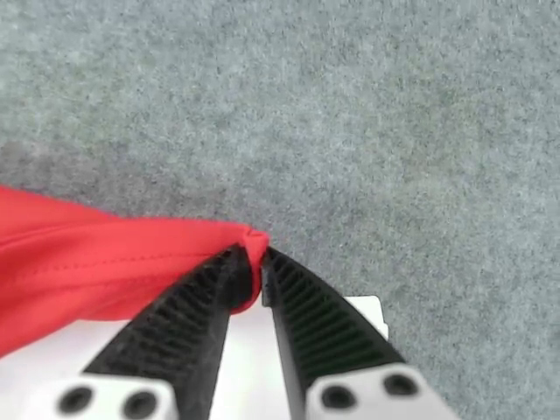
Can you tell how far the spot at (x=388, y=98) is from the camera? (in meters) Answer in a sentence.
The estimated depth of the spot at (x=388, y=98) from the camera is 0.196 m.
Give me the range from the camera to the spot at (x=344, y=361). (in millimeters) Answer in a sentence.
The range from the camera to the spot at (x=344, y=361) is 85 mm.
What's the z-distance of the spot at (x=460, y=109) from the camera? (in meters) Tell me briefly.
The depth of the spot at (x=460, y=109) is 0.207 m.
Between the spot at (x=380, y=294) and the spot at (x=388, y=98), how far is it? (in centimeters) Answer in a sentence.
The actual distance between the spot at (x=388, y=98) and the spot at (x=380, y=294) is close to 9.5 cm.
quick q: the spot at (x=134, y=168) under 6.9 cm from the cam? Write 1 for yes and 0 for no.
0
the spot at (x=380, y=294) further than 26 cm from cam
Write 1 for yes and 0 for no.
0
